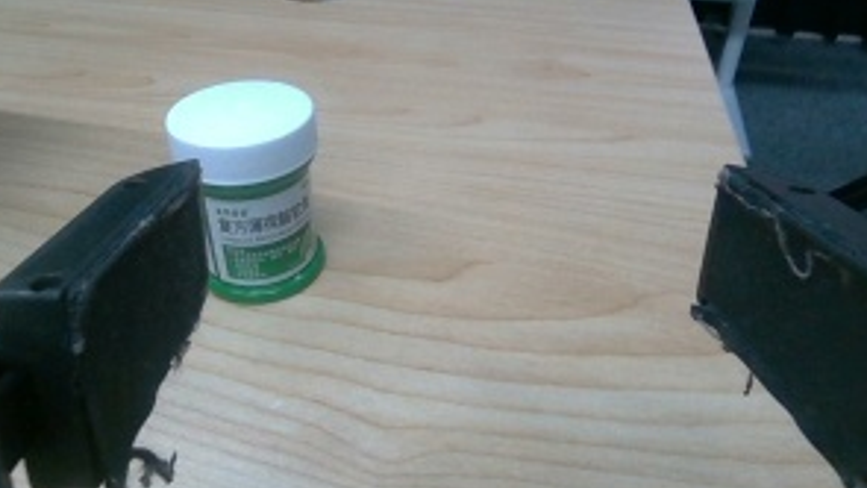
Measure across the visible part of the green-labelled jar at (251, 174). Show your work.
Real size ~ 6.3 cm
Edges: (233, 85), (276, 298)
Size in pixels = sqrt((276 - 233)**2 + (298 - 85)**2) = 217 px
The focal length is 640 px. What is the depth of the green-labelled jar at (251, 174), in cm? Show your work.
Depth = focal length * real size / size in pixels = 640 * 6.3 / 217 = 18.6 cm
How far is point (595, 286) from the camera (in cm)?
19.5
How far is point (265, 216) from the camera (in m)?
0.176
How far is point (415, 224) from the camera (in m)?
0.222
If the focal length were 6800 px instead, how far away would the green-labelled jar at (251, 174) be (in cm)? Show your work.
Depth = focal length * real size / size in pixels = 6800 * 6.3 / 217 = 197.4 cm
